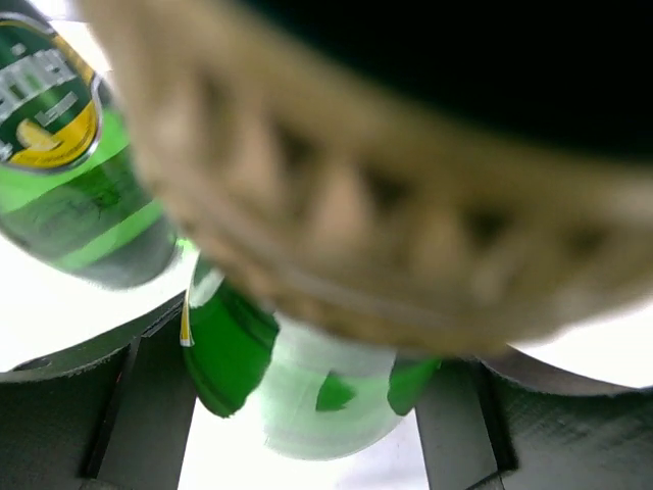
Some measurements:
Q1. Pixel (70,395) or pixel (61,212), farther from camera?
A1. pixel (61,212)

Q2. Pixel (58,407) or pixel (433,464), farther from camera?
A2. pixel (433,464)

Q3. Pixel (58,251) or pixel (441,436), farther from camera?
A3. pixel (58,251)

Q4. distance camera pixel (104,368)
(Unit: metres)
A4. 0.075 m

